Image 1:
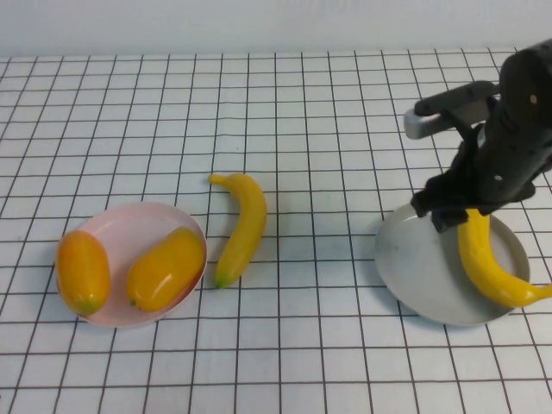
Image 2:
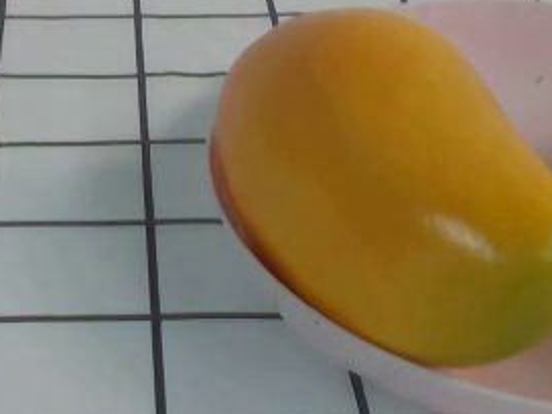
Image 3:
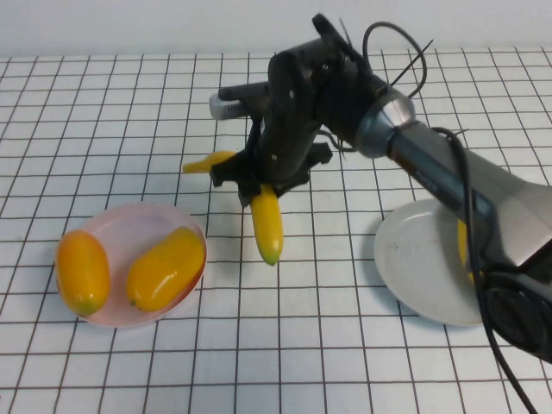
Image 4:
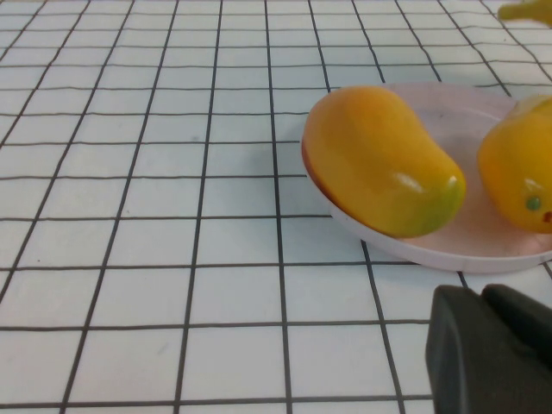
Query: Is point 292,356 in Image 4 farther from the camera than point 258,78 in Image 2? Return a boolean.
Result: false
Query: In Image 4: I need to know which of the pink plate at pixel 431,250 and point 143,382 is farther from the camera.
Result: the pink plate at pixel 431,250
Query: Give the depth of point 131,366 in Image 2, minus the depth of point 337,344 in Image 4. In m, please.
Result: 0.051 metres
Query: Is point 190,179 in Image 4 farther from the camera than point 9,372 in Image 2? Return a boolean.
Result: true
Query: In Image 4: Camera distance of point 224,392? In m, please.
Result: ~0.231 metres
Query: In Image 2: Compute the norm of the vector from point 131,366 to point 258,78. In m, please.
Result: ~0.079 metres
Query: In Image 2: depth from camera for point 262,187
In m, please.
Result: ~0.299 metres
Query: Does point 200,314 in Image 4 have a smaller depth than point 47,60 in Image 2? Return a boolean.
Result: true
